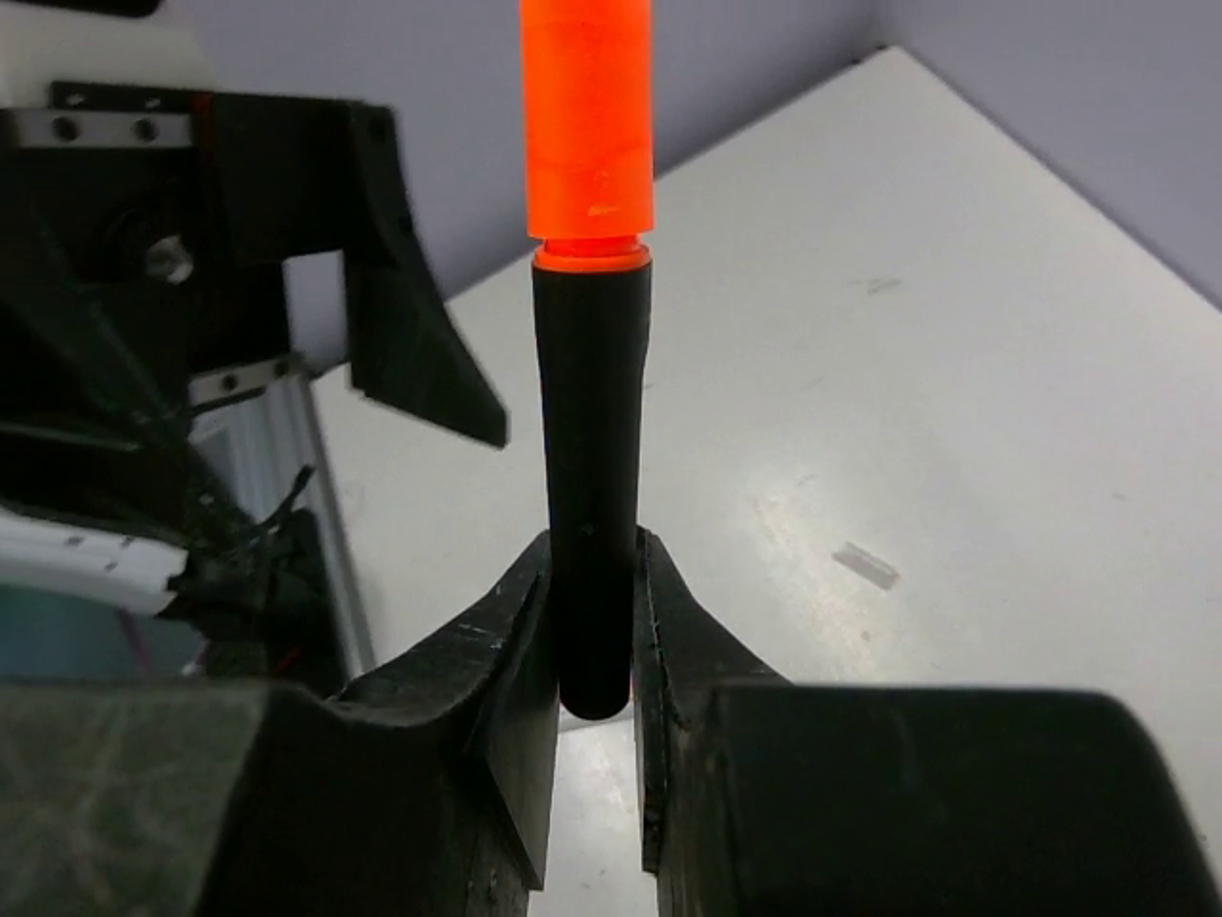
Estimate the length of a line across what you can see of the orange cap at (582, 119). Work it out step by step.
True span ≈ 1.5 cm
Opposite edges: (525, 120), (649, 118)
Span in the image = √((649 - 525)² + (120 - 118)²) = 124 px
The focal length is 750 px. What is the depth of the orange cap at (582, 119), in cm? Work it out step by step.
Depth = focal length × true span / span in the image = 750 × 1.5 / 124 = 9.1 cm
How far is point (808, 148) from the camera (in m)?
0.731
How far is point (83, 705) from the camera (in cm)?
3.4
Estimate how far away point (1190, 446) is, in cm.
50.7
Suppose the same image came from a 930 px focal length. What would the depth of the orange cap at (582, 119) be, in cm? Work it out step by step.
Depth = focal length × true span / span in the image = 930 × 1.5 / 124 = 11.2 cm
